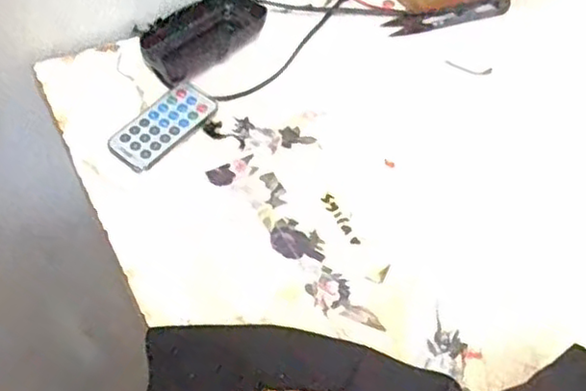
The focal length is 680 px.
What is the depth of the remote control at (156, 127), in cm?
50.0
